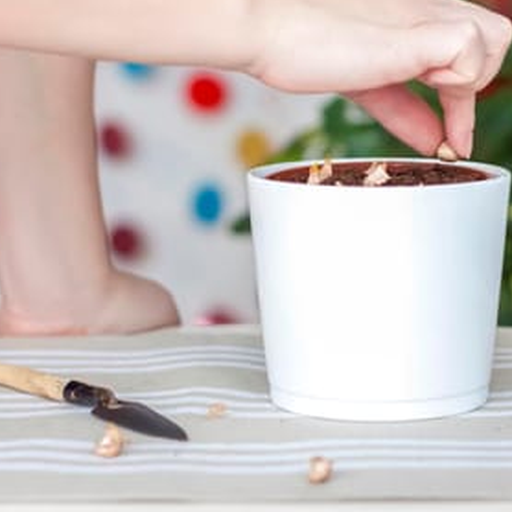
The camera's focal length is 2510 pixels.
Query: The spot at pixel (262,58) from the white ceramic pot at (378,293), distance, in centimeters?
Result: 15 cm
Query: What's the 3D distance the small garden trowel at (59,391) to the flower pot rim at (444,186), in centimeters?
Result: 25 cm
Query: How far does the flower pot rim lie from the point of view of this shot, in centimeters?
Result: 139 cm
